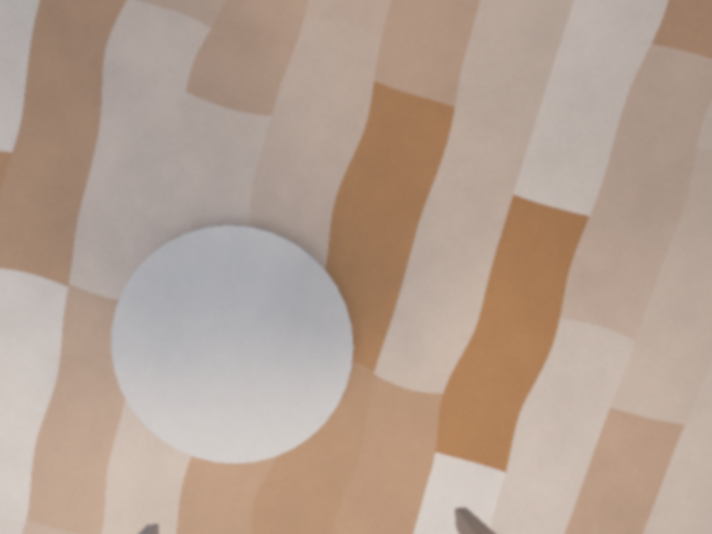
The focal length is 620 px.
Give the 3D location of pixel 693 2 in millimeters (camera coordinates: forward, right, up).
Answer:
(261, 129, 101)

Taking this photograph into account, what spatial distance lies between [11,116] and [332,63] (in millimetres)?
131

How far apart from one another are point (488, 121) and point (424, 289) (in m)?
0.071

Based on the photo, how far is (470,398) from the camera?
0.870 feet

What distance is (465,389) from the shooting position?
26.5 centimetres

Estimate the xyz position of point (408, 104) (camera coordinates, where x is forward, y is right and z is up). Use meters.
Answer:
(0.255, 0.020, 0.064)

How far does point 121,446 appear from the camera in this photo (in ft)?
0.836

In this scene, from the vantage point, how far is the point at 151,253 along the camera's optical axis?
0.250m

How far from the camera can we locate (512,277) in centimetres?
26.3

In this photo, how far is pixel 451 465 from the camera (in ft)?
0.875

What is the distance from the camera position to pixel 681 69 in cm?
26.2

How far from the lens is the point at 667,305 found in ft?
0.881

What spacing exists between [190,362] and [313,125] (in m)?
0.109
